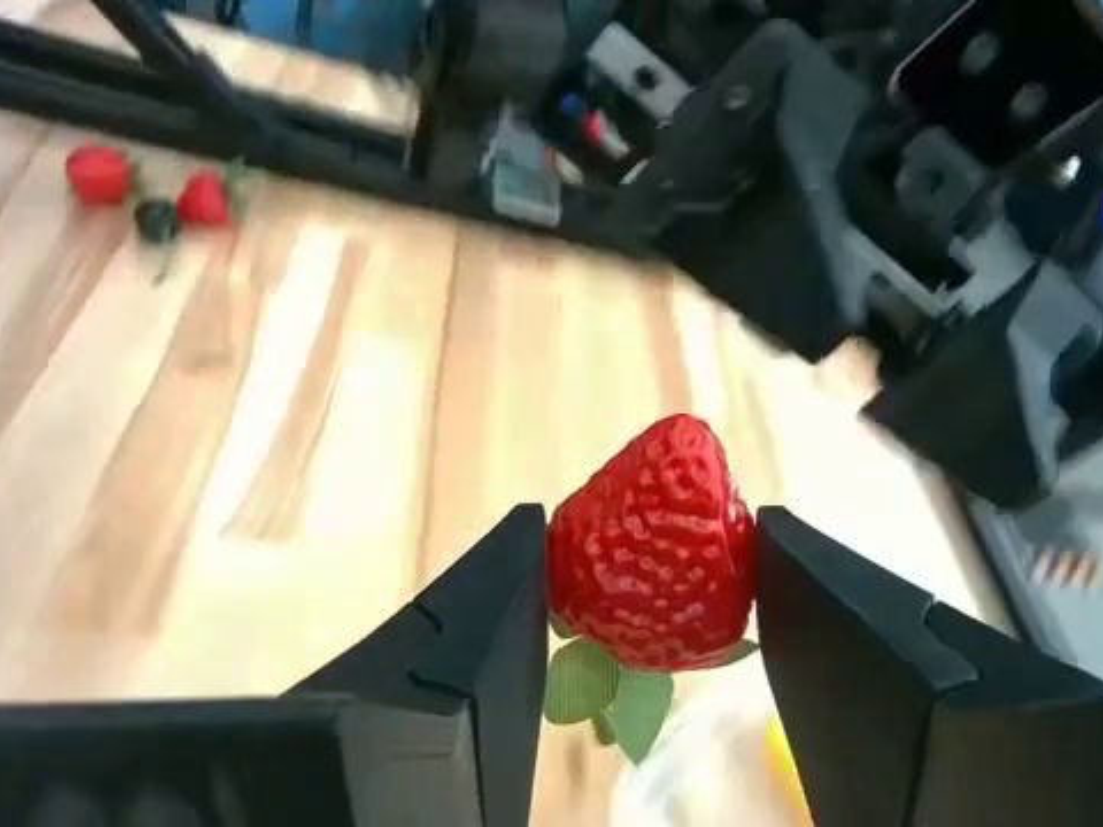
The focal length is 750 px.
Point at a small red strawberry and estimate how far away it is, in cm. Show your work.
Position in the image: (97, 168)
Edge pixels: (99, 145), (99, 203)
Apparent size = 203 - 145 = 58 px
True size ≈ 3.2 cm
Distance = focal length · true size / apparent size = 750 · 3.2 / 58 = 41.4 cm
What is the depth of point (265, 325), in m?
0.414
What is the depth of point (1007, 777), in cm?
5.2
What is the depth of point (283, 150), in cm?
49.4
